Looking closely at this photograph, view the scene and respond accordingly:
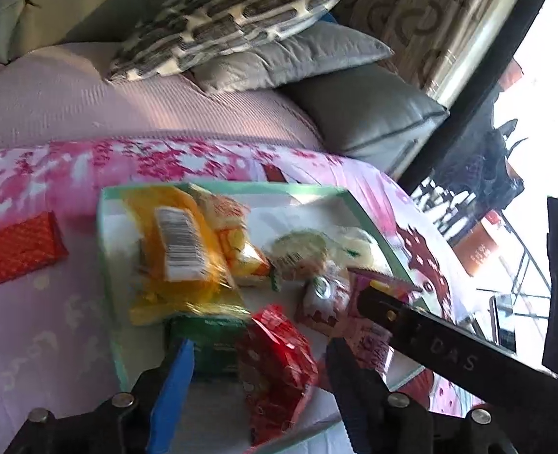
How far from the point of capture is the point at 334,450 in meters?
0.174

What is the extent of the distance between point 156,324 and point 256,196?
0.573 ft

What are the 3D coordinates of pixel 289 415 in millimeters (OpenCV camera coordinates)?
(7, 90, 123)

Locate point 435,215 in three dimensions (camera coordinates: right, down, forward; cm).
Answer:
(80.2, -8.0, 137.4)

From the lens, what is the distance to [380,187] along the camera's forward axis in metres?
0.504

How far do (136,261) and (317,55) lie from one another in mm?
522

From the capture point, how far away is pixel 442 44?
635 millimetres

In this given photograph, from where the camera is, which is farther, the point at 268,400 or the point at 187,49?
the point at 187,49

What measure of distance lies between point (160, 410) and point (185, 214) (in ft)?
0.413

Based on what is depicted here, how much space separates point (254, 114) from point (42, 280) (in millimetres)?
422

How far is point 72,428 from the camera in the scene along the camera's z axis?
5.2 cm

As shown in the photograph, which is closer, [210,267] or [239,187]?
[210,267]

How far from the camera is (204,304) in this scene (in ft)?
0.530

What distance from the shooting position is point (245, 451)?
0.152m

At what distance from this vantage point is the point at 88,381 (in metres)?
0.143

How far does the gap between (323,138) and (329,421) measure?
50.1 centimetres

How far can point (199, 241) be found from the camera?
165 mm

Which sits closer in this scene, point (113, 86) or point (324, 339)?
point (324, 339)

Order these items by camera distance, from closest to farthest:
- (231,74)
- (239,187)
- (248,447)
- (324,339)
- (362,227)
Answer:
(248,447) < (324,339) < (239,187) < (362,227) < (231,74)

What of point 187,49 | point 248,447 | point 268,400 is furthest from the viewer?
point 187,49

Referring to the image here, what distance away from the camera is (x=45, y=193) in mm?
225

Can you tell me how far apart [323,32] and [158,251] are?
57.8cm

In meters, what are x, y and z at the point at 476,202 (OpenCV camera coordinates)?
(0.846, -0.136, 1.071)
